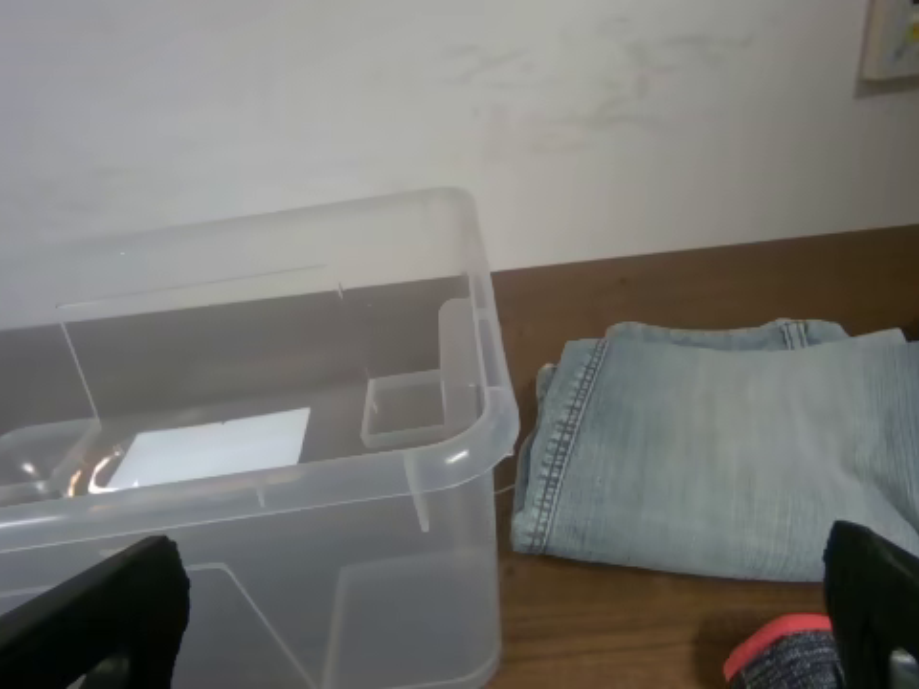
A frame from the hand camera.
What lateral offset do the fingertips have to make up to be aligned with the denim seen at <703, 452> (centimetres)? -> 11.0 cm right
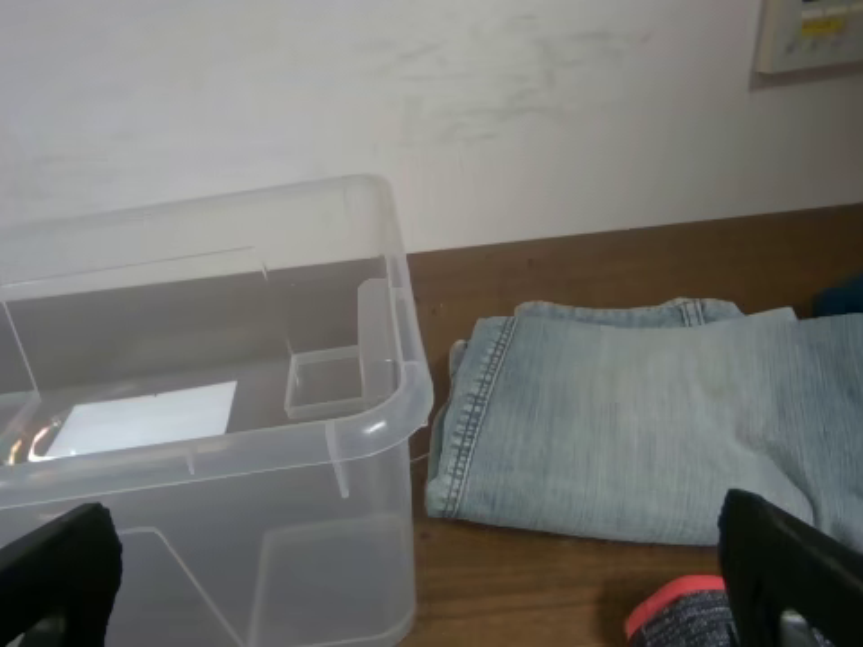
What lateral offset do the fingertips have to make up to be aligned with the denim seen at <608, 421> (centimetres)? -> 11.2 cm right
